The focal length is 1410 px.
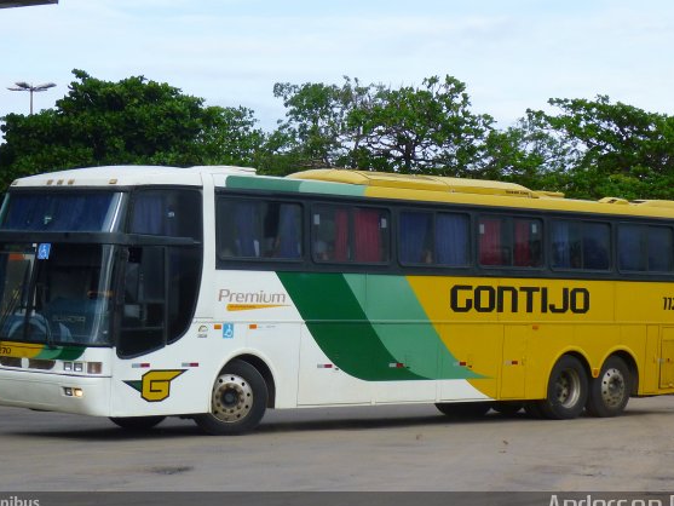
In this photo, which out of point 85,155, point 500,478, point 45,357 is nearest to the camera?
point 500,478

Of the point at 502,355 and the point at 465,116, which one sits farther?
the point at 465,116

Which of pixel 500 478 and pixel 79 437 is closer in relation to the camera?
pixel 500 478

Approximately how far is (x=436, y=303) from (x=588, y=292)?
331 centimetres

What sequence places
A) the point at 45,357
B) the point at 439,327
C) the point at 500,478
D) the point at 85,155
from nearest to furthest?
the point at 500,478 < the point at 45,357 < the point at 439,327 < the point at 85,155

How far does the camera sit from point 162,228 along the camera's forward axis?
55.6ft

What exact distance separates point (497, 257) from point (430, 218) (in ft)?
4.76

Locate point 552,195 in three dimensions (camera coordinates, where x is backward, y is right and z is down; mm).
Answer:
(-22476, 3426, -914)

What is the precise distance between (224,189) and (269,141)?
50.3 m

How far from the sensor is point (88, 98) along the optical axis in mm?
43363

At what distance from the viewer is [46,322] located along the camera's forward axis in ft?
54.2

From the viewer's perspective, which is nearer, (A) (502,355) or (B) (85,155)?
(A) (502,355)

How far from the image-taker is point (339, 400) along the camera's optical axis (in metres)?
18.7

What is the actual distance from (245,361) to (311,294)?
1.30 m

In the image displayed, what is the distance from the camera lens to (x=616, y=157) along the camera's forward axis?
5291cm

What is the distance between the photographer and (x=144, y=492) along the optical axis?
37.5ft

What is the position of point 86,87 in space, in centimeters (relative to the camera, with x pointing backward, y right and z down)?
(-4305, -763, -503)

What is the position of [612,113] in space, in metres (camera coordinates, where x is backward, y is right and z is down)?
(-53.31, 10.41, -5.27)

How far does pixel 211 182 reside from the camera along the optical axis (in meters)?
17.4

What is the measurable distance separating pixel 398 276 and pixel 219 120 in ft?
85.5

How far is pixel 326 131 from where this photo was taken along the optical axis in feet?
170

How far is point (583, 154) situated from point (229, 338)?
3851cm

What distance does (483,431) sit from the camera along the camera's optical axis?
63.2ft
